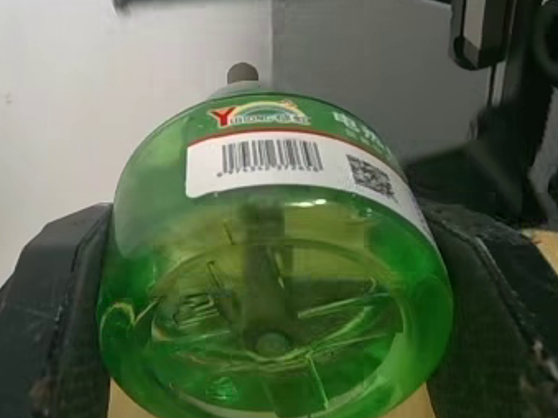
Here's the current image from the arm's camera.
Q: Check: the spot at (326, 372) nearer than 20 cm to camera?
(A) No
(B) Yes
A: B
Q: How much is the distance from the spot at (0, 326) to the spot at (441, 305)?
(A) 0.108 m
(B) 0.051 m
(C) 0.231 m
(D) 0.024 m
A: B
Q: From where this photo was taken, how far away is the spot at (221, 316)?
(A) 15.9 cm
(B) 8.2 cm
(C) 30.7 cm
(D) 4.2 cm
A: B
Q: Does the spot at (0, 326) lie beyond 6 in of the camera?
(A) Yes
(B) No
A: B
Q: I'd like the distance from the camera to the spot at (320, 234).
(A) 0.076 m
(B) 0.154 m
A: A
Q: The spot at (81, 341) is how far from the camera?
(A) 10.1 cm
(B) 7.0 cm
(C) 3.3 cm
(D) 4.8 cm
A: B
